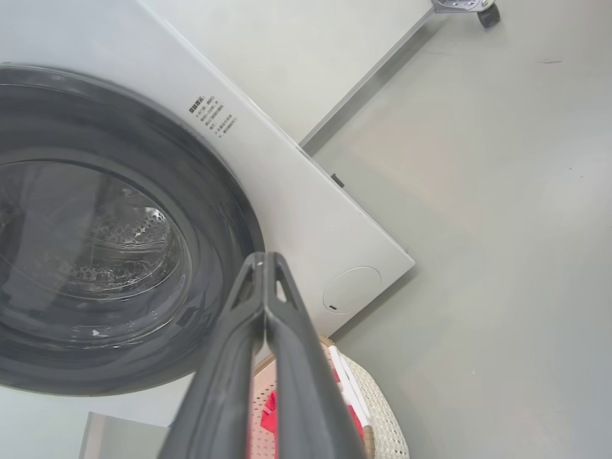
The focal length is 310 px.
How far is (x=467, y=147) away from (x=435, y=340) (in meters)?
0.414

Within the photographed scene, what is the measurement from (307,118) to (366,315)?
65.4 centimetres

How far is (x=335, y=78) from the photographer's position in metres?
0.966

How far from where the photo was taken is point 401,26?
36.98 inches

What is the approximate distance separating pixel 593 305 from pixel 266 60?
88.3cm

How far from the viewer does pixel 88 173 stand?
0.357m

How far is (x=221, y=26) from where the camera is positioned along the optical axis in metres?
0.826

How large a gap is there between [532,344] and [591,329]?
2.58 inches

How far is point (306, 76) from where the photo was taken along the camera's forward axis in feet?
3.101

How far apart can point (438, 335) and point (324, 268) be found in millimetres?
212

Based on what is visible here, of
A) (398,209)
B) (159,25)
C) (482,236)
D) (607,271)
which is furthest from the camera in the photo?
(398,209)

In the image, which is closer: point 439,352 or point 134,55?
point 134,55

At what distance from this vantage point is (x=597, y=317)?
389 mm

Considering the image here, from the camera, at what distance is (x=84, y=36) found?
0.292 m

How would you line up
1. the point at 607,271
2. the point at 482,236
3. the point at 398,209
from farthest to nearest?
the point at 398,209
the point at 482,236
the point at 607,271

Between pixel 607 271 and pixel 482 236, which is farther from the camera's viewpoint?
pixel 482 236

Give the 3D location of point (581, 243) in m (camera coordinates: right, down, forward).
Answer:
(0.377, 0.019, 0.450)

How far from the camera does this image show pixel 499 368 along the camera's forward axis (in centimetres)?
42.8

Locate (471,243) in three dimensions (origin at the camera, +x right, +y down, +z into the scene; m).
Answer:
(0.285, 0.026, 0.564)

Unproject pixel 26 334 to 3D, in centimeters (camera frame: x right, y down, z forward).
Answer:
(-42.3, 15.7, 42.2)

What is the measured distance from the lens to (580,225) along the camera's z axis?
46.3cm

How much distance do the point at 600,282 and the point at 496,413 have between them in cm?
21.0

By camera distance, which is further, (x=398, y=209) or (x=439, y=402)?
(x=398, y=209)
